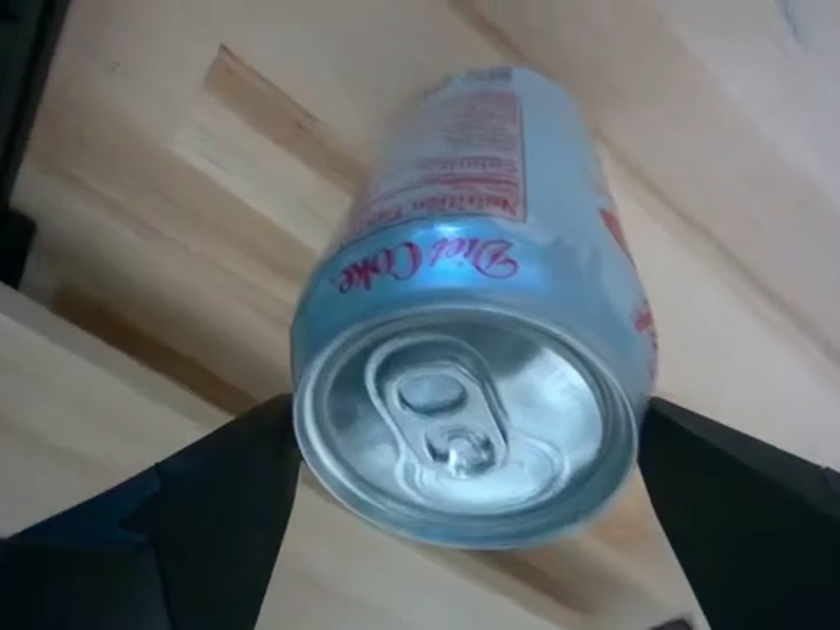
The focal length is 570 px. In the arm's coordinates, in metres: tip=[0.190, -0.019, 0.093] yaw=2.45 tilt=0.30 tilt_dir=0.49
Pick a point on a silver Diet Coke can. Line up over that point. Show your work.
Silver Diet Coke can: pixel (464, 378)
Where the gripper would land: (470, 419)
Offset right in the image ≈ -0.002 m
Offset up in the image ≈ 0.018 m
Image right, in the arm's axes = (cos(yaw), sin(yaw)) = (cos(2.45), sin(2.45)) = (-0.770, 0.638)
Image up, in the arm's axes = (-sin(yaw), cos(yaw)) = (-0.638, -0.770)
Move = offset right * image right + offset up * image up = -0.002 * (-0.770, 0.638) + 0.018 * (-0.638, -0.770) = (-0.010, -0.015) m
New position = tip + move = (0.190, -0.019) + (-0.010, -0.015) = (0.180, -0.034) m
Length of the move = sqrt((-0.010)^2 + (-0.015)^2) = 0.018 m
Lined up to begin with (within 0.02 m)? 0.018 < 0.02, so yes
